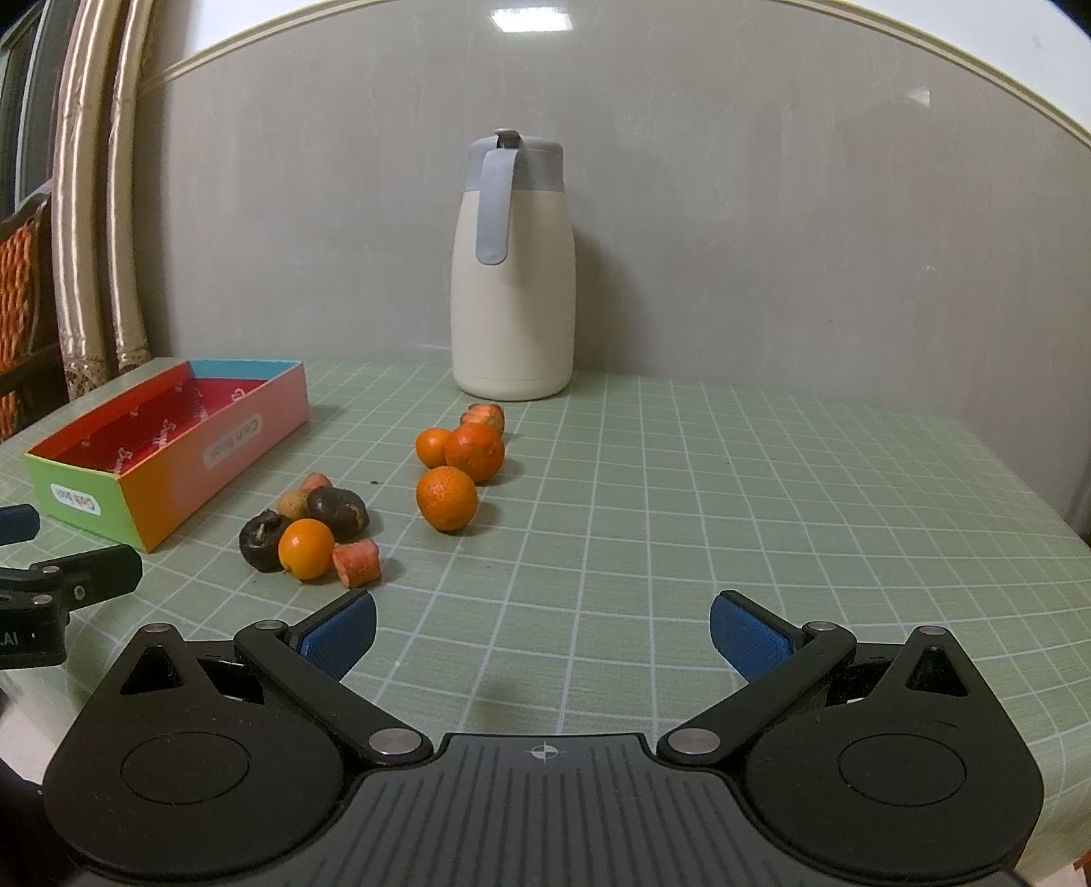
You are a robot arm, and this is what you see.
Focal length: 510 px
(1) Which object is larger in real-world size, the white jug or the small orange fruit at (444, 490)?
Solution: the white jug
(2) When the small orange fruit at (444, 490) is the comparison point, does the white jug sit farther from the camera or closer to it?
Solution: farther
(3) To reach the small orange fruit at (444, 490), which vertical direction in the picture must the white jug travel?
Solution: down
